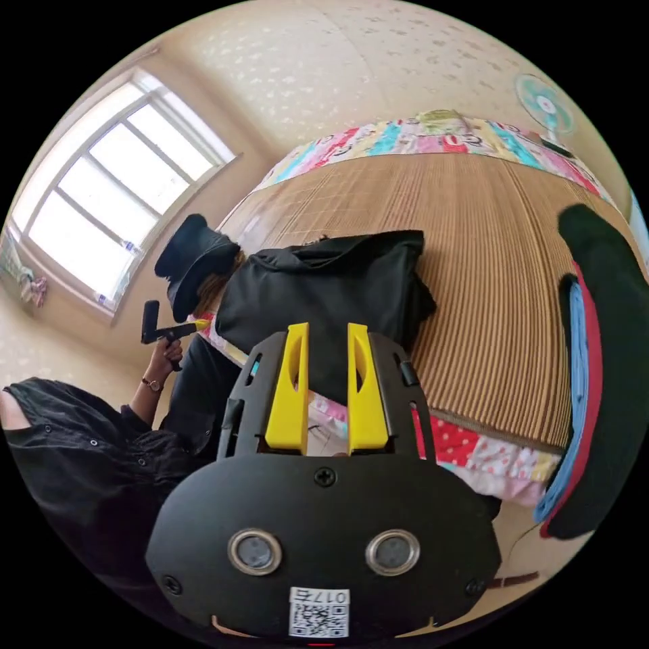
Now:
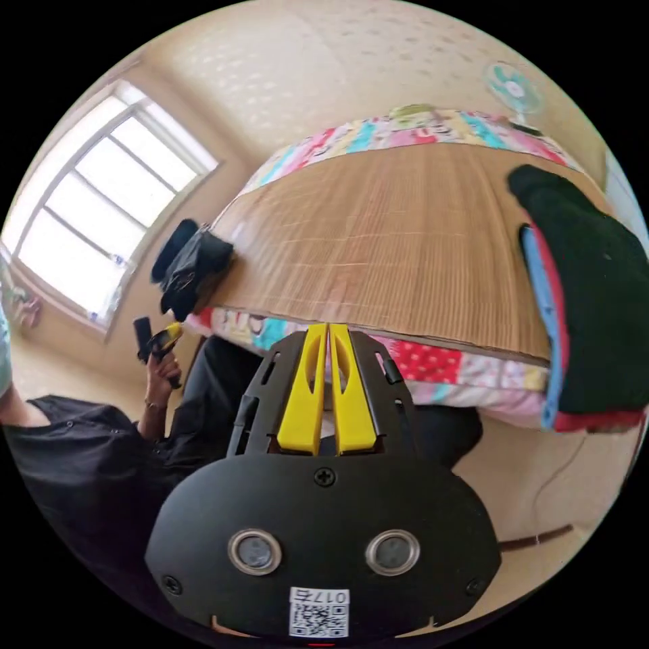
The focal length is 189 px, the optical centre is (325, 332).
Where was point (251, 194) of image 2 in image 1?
[266, 191]
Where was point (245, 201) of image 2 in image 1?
[259, 198]
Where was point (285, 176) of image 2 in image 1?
[303, 174]
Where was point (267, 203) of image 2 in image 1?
[280, 202]
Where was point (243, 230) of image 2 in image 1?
[253, 231]
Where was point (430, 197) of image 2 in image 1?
[463, 217]
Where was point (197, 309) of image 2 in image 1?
[197, 313]
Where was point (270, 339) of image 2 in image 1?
hidden
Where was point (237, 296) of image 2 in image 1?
hidden
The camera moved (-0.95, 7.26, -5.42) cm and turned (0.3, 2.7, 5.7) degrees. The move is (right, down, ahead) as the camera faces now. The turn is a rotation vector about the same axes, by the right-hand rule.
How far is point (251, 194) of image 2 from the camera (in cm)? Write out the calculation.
In image 1: (266, 191)
Lens distortion: too large to triangulate
Depth ~ 98.9 cm
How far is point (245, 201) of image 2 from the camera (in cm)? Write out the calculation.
In image 1: (259, 198)
Lens distortion: too large to triangulate
Depth ~ 97.7 cm
